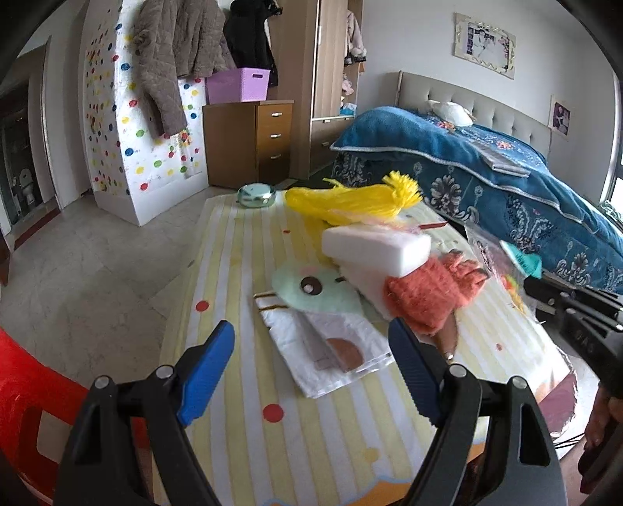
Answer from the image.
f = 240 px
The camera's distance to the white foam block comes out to 19.4 cm.
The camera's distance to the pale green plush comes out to 21.2 cm.
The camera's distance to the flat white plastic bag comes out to 16.8 cm.
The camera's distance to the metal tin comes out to 35.6 cm.
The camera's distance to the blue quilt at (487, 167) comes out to 42.0 cm.
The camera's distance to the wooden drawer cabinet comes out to 116.0 cm.
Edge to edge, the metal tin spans 6.1 cm.
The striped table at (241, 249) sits 27.7 cm from the camera.
